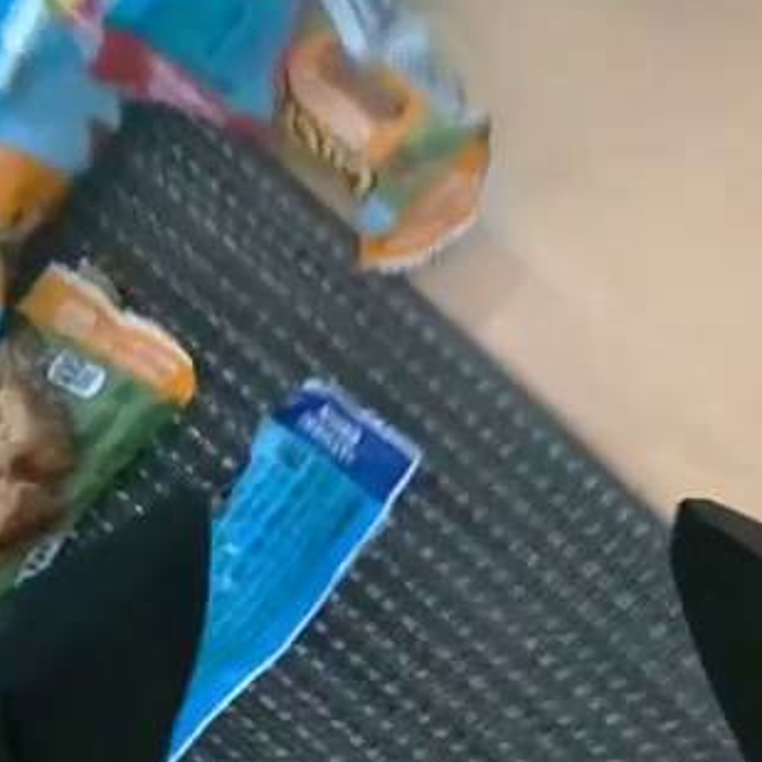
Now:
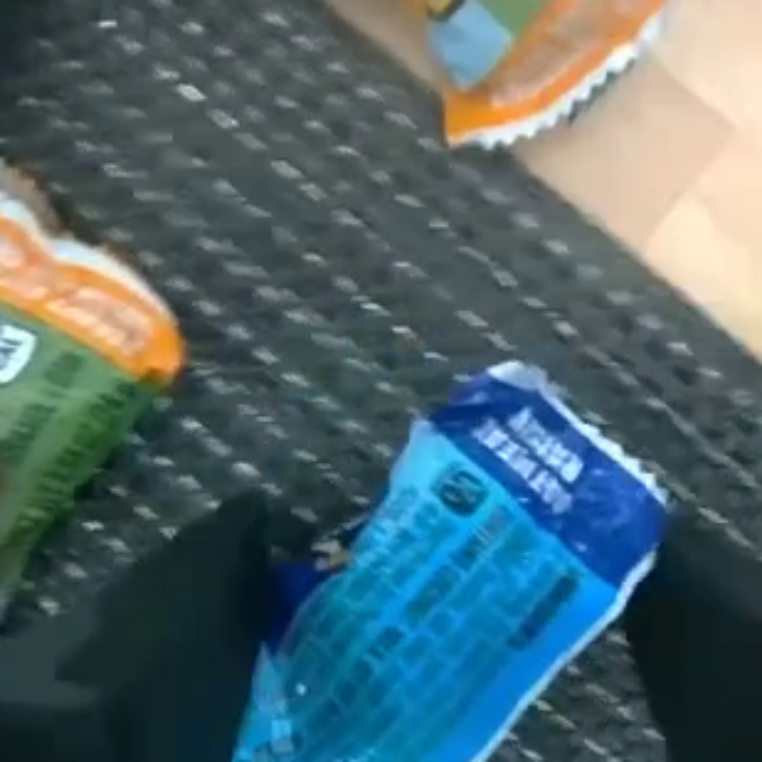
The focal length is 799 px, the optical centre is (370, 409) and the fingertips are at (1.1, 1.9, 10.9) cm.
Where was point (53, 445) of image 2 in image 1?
[113, 438]
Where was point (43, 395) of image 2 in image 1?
[109, 407]
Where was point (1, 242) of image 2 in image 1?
[86, 311]
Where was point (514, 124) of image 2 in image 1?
[398, 259]
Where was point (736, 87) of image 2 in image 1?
[533, 251]
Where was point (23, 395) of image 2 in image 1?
[98, 406]
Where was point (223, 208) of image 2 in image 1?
[225, 297]
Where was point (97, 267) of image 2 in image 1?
[145, 330]
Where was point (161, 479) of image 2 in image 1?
[171, 467]
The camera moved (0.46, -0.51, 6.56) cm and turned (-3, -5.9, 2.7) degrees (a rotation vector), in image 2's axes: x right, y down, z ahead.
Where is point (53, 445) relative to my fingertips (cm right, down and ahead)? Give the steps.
Same point in image 1: (113, 438)
Lens distortion: small
With the camera's turn undone = (113, 438) rotated by (3, 5.9, -2.7) degrees = (202, 406)
Disparity in x = 202 - 53 = 149 px
Pixels from centre = 202 - 370 = -168 px
Depth = (focal length × move right - pixels from centre × move ahead) / disparity = (799 × 0.46 - (-168) × 6.56) / 149 = (367.54 - (-1102.08)) / 149 = 1469.62 / 149 = 9.9 cm
Right of the camera = (x - centre x) × depth / focal length = (53 - 370) × 9.9 / 799 = -3.9 cm
Down from the camera = (y - centre y) × depth / focal length = (445 - 409) × 9.9 / 799 = 0.4 cm
From the fingertips = (right, down, depth) - fingertips = (-3.9, 0.4, 9.9) - (1.1, 1.9, 10.9) = (-5.0, -1.5, -1.0) cm
Would closing now pinch that exact spot? maybe
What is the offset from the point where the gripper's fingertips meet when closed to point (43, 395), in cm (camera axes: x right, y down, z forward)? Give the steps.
Same point in image 1: (109, 407)
Lens distortion: small
With the camera's turn undone = (109, 407) rotated by (3, 5.9, -2.7) degrees = (196, 376)
Disparity in x = 196 - 43 = 153 px
Pixels from centre = 196 - 370 = -174 px
Depth = (focal length × move right - pixels from centre × move ahead) / disparity = (799 × 0.46 - (-174) × 6.56) / 153 = (367.54 - (-1141.44)) / 153 = 1508.98 / 153 = 9.9 cm
Right of the camera = (x - centre x) × depth / focal length = (43 - 370) × 9.9 / 799 = -4.1 cm
Down from the camera = (y - centre y) × depth / focal length = (395 - 409) × 9.9 / 799 = -0.2 cm
From the fingertips = (right, down, depth) - fingertips = (-4.1, -0.2, 9.9) - (1.1, 1.9, 10.9) = (-5.2, -2.1, -1.0) cm
Would closing now pinch that exact spot? no
